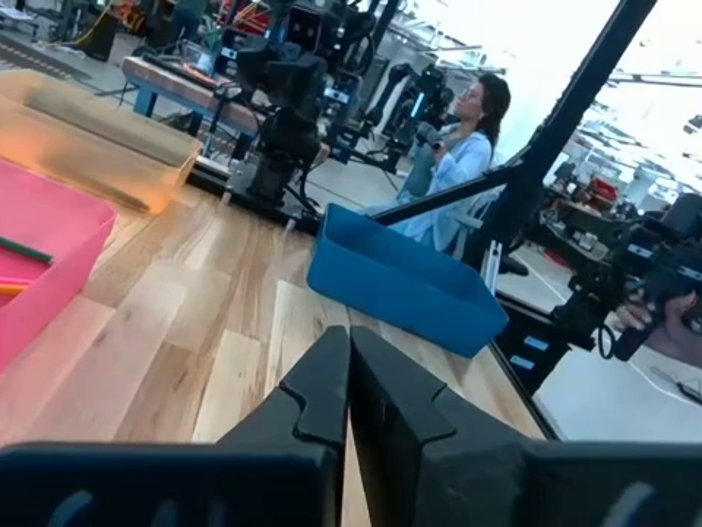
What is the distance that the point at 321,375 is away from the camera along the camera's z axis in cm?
7.8

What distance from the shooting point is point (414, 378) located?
80 mm

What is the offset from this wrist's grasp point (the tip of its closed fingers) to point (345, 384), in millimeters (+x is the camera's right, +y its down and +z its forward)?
(-2, -1, -33)

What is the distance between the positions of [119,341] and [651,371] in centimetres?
485.7

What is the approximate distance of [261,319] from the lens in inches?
18.26

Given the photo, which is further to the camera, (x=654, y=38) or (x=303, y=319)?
(x=654, y=38)

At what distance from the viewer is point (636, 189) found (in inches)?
153.14

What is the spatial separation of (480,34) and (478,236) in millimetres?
3317

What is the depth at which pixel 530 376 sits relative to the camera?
88.8cm

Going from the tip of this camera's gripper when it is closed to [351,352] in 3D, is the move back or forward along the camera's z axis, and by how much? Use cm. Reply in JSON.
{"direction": "back", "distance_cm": 1.8}

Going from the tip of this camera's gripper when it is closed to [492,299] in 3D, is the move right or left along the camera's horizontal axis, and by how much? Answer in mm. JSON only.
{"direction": "right", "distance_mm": 189}

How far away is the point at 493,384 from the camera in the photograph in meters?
0.583

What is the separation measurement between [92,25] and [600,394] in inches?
187.48

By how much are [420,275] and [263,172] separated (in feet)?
0.970

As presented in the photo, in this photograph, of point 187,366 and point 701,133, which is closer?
point 187,366

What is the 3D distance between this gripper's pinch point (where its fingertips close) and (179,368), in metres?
0.278

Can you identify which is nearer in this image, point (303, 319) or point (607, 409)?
point (303, 319)

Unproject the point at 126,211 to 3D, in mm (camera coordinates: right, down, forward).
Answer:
(-262, -60, 531)

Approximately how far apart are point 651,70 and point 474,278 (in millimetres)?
4218

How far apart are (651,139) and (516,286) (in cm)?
164.5

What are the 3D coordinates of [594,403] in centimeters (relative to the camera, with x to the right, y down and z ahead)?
(152.6, 88.2, 309.3)

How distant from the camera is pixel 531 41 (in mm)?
3501

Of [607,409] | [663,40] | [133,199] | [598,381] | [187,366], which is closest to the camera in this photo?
[187,366]

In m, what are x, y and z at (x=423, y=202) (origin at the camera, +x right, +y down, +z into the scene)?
(0.111, -0.094, 0.753)

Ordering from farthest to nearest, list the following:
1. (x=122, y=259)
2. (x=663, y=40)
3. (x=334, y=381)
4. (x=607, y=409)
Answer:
(x=663, y=40) > (x=607, y=409) > (x=122, y=259) > (x=334, y=381)

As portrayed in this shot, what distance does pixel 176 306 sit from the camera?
0.416m

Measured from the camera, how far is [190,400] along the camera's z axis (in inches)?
12.81
